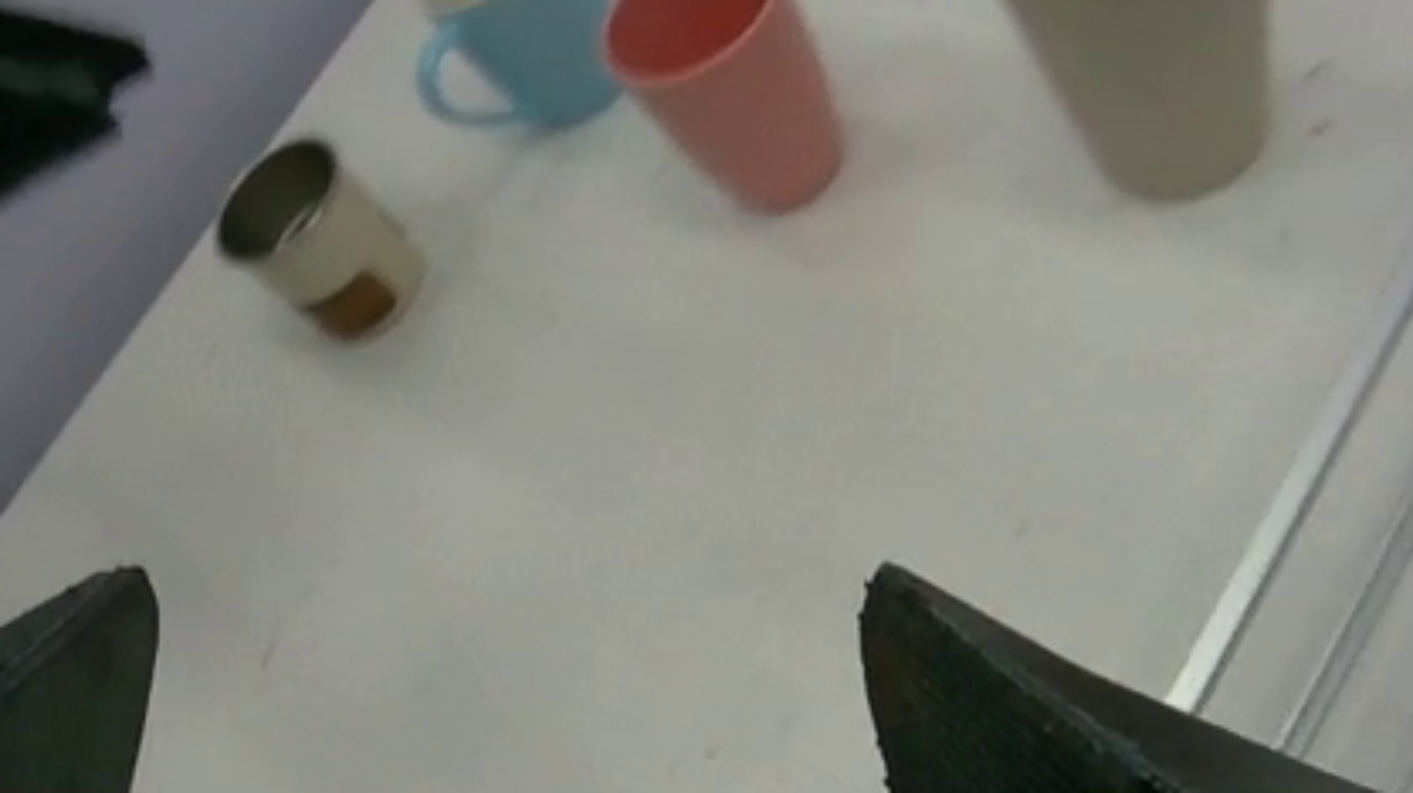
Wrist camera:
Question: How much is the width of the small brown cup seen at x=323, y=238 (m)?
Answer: 0.068 m.

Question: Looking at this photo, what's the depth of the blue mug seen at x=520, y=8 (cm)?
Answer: 61.9 cm.

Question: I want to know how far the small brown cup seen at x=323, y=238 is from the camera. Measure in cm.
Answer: 63.7 cm.

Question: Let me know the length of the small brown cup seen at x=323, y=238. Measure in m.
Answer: 0.103 m.

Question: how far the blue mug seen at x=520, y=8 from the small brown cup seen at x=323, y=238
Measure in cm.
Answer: 14.2 cm.

